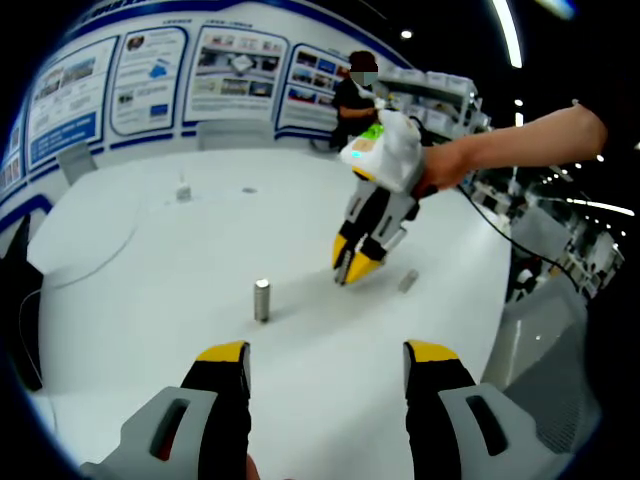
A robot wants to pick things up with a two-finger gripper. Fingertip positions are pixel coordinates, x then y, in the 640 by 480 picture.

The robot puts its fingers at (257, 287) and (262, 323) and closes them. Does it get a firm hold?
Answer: Yes

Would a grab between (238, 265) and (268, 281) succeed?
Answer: No

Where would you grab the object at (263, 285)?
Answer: [[244, 294], [281, 313]]

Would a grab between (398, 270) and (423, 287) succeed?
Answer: Yes

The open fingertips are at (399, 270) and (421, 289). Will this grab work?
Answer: Yes

